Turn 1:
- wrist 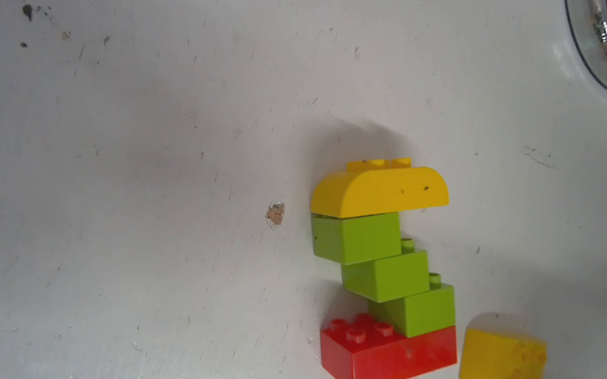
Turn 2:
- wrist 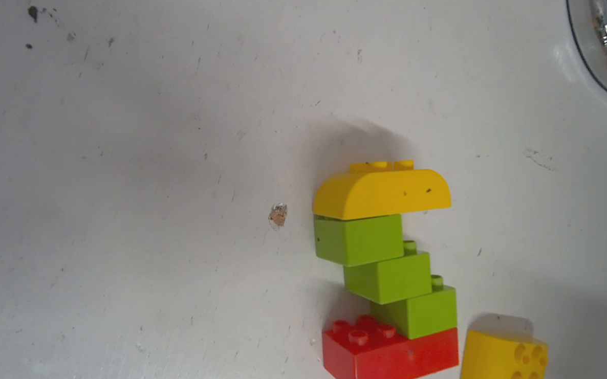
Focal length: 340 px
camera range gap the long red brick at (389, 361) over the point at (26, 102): 4.2 cm
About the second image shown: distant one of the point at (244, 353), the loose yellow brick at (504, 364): the loose yellow brick at (504, 364)
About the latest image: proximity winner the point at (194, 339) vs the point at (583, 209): the point at (194, 339)
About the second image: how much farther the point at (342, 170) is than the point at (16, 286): 7.4 cm
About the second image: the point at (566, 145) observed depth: 29.1 cm
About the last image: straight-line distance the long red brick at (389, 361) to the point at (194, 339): 9.5 cm
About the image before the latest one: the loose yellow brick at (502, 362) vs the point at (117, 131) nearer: the point at (117, 131)
